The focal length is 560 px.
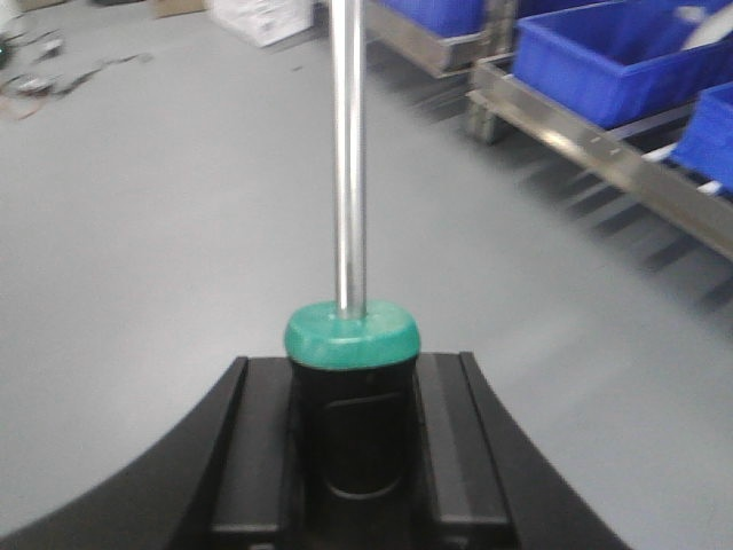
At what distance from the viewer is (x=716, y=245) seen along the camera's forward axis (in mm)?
1217

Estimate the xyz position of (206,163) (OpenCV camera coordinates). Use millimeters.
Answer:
(-512, -303, 1977)

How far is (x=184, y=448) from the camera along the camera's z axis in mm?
84

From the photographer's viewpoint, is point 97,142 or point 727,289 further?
point 97,142

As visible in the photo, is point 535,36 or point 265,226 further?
point 265,226

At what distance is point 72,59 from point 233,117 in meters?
0.944

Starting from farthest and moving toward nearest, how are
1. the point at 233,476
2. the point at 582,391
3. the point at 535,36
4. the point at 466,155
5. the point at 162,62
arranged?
the point at 162,62, the point at 466,155, the point at 535,36, the point at 582,391, the point at 233,476

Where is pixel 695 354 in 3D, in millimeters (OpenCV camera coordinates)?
(830, 254, 1380)

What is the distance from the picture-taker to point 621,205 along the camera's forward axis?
1.759 m

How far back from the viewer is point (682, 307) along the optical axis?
58.33 inches

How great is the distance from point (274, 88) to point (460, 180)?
935 millimetres

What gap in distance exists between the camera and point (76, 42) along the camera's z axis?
2.683 metres

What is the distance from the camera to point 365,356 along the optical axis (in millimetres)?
100

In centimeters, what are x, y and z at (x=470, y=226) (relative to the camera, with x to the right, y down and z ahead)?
(35.6, -7.2, 172.2)

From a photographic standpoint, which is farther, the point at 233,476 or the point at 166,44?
the point at 166,44

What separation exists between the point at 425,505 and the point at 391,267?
1.528 metres

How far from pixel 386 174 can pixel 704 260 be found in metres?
0.972

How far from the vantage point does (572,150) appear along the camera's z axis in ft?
4.774

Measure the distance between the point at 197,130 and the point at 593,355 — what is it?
61.44 inches

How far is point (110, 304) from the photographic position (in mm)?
1531

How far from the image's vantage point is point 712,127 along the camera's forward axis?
4.046 ft

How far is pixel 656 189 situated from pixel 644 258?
369mm

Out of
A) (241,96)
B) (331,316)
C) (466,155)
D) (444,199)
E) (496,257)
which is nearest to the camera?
(331,316)
